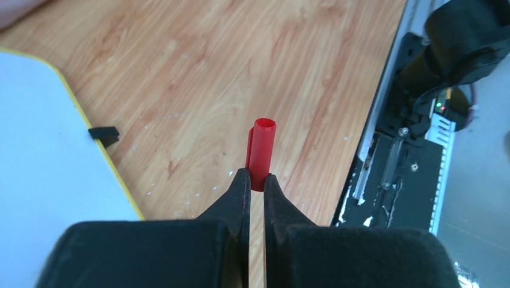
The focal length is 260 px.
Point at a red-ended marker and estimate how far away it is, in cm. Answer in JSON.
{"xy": [261, 135], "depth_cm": 12.4}
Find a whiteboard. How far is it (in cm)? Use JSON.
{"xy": [62, 187], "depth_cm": 22.0}
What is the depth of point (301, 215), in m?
0.085
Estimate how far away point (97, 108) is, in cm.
31.8
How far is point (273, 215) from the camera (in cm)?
8.5
